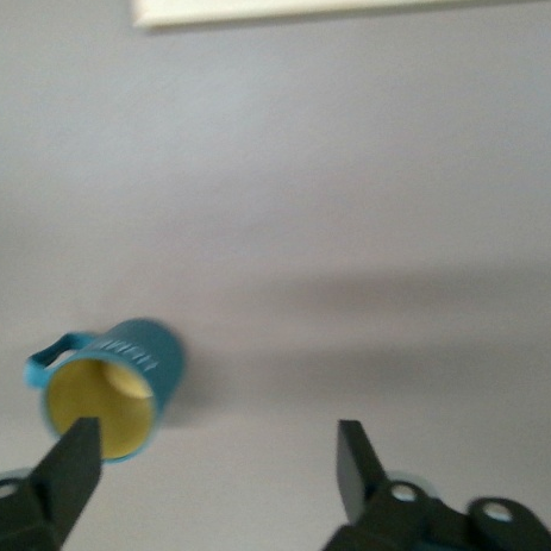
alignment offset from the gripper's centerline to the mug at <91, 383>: left 0.118 m / down 0.057 m
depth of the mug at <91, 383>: 0.368 m
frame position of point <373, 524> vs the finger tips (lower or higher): lower
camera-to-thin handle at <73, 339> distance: 0.401 m
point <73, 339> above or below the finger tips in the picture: above
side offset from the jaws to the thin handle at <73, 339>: left 0.145 m
